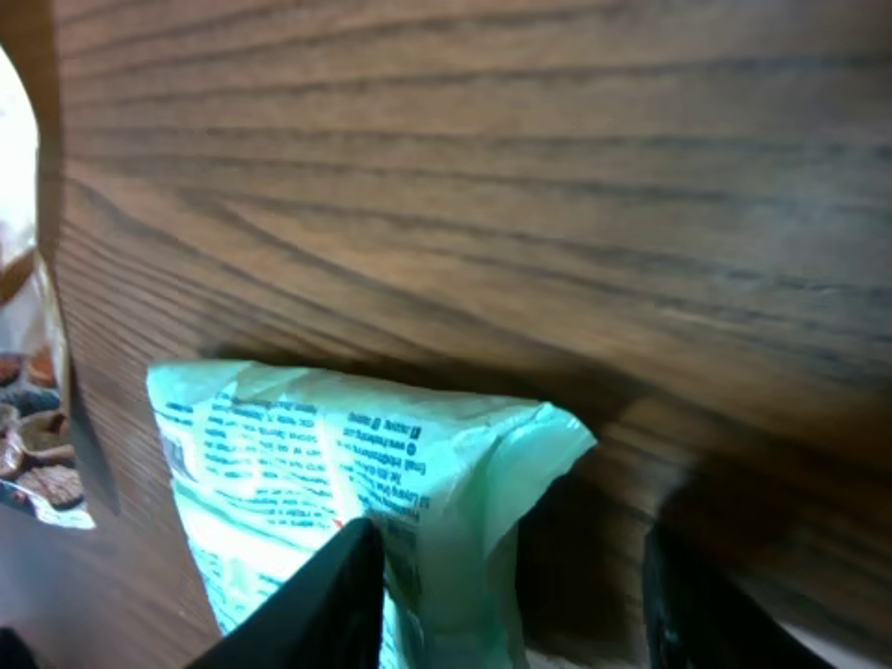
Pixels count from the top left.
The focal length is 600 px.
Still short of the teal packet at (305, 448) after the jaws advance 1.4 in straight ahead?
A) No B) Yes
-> A
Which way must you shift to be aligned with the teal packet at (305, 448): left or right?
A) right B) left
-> B
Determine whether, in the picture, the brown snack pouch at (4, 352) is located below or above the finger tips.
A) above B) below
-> A
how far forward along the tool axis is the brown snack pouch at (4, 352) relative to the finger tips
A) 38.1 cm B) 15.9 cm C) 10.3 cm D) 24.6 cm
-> C
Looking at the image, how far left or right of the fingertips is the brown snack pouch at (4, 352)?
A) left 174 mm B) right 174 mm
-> A
